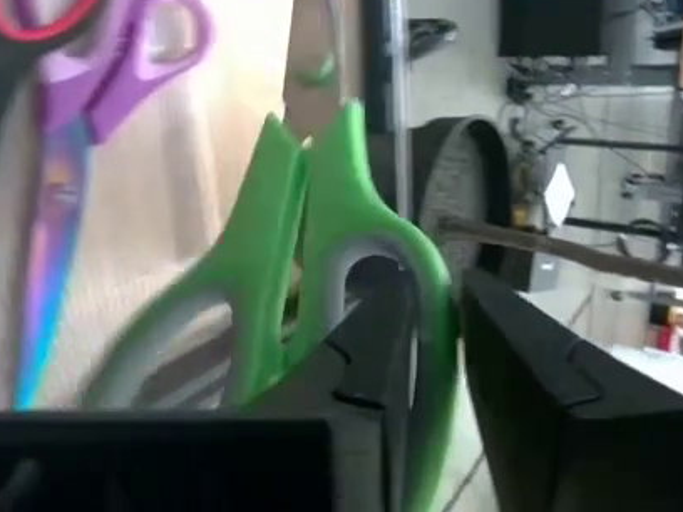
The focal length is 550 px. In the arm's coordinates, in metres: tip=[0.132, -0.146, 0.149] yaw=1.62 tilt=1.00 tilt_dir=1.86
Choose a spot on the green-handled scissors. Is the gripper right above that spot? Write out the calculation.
Green-handled scissors: pixel (349, 228)
Where the gripper would land: (55, 217)
Error right in the picture ≈ -0.005 m (measured parallel to the ground, though from here the point appears right of the landing spot)
Error up in the picture ≈ 0.013 m (measured parallel to the ground, though from here the point appears below the landing spot)
Picture right, in the arm's axes = (cos(yaw), sin(yaw)) = (cos(1.62), sin(1.62)) = (-0.049, 0.999)
Picture up, in the arm's axes = (-sin(yaw), cos(yaw)) = (-0.999, -0.049)
Move = error right × picture right + error up × picture up = -0.005 × (-0.049, 0.999) + 0.013 × (-0.999, -0.049) = (-0.013, -0.006) m
New position = tip + move = (0.132, -0.146) + (-0.013, -0.006) = (0.119, -0.152) m
Distance to move = √((-0.013)² + (-0.006)²) = 0.014 m
Lined up (within 0.02 m)? 0.014 < 0.02, so yes
